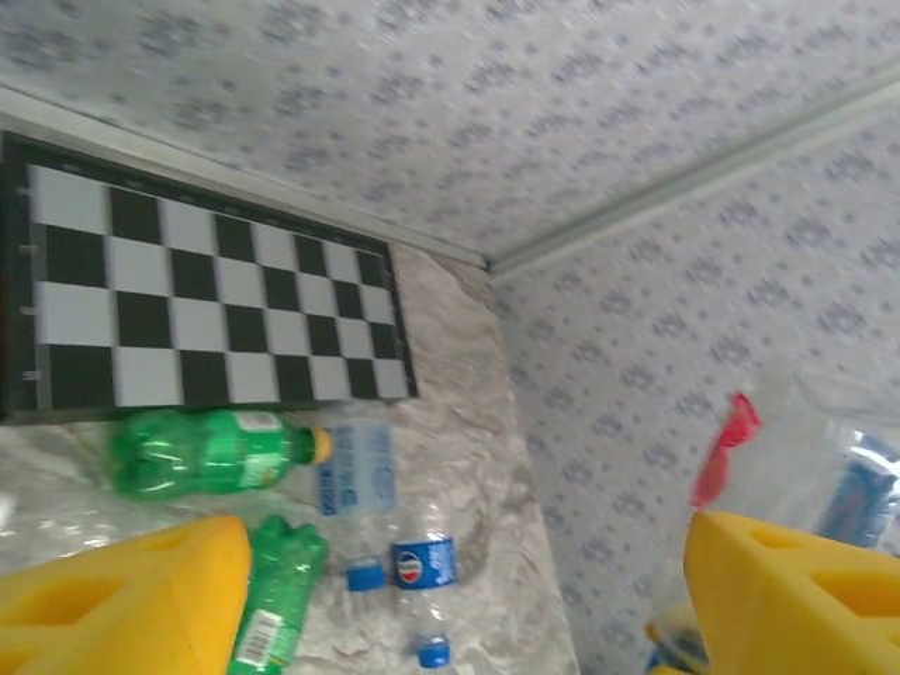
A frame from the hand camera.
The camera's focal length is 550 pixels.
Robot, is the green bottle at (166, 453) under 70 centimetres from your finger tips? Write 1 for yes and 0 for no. 1
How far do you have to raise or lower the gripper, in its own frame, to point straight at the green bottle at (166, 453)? 14.5 centimetres down
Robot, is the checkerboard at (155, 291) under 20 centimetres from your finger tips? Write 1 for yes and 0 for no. 0
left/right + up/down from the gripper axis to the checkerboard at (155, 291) 21.8 centimetres to the left / 6.6 centimetres down
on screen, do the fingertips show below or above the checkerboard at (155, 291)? below
